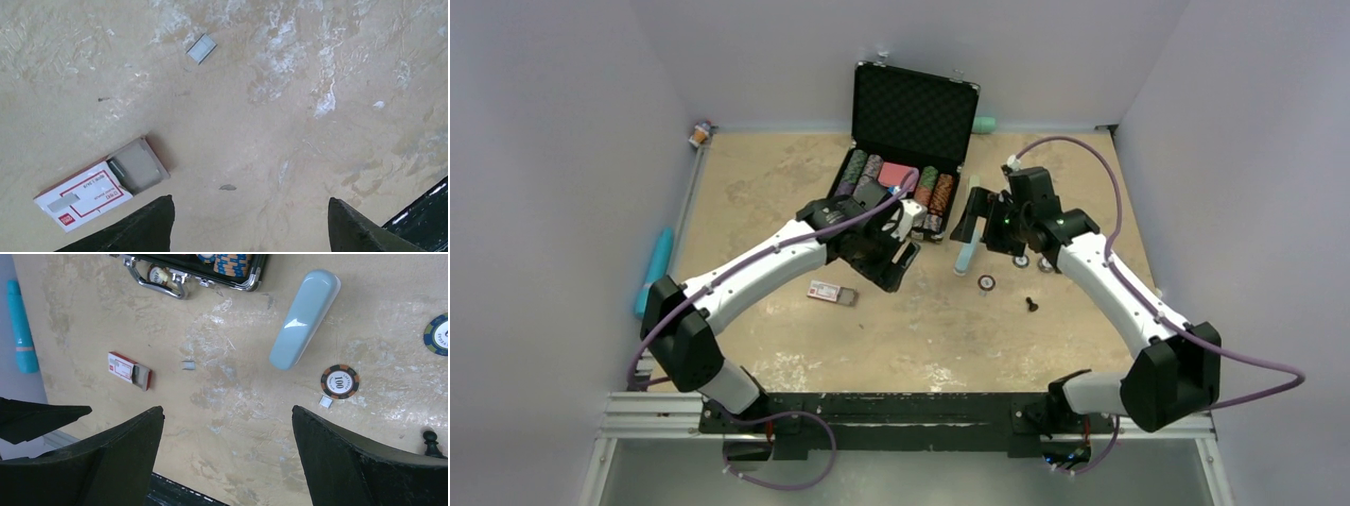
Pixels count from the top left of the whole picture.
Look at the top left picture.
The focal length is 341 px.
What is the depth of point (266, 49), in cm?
26.3
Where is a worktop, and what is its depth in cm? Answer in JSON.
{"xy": [371, 50], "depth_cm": 27.4}
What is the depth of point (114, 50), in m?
0.249
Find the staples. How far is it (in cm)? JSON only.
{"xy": [201, 48], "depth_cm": 25.6}
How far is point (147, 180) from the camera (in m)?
0.286
